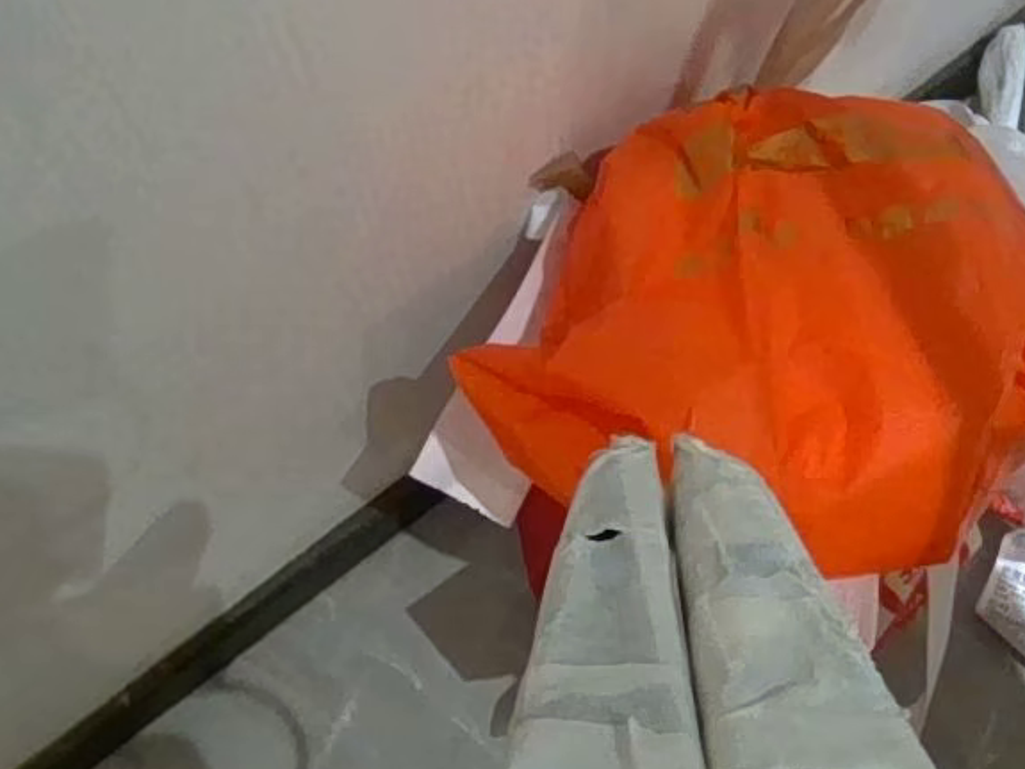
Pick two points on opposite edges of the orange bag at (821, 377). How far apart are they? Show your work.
True size: about 19.4 cm
Edges: (603, 165), (968, 520)
Size in pixels = sqrt((968 - 603)^2 + (520 - 165)^2) = 509 px
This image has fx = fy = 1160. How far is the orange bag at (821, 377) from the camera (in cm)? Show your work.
Distance = focal length * true size / size in pixels = 1160 * 19.4 / 509 = 44.2 cm
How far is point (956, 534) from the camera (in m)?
0.429
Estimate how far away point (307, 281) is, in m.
0.435
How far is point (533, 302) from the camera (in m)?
0.483
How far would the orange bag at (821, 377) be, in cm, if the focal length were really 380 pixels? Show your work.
Distance = focal length * true size / size in pixels = 380 * 19.4 / 509 = 14.5 cm
